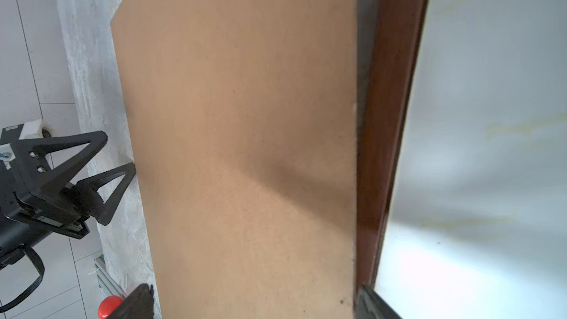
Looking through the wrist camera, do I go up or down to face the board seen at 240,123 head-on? up
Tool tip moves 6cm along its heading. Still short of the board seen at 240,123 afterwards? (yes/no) Yes.
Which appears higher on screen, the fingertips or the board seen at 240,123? The board seen at 240,123.
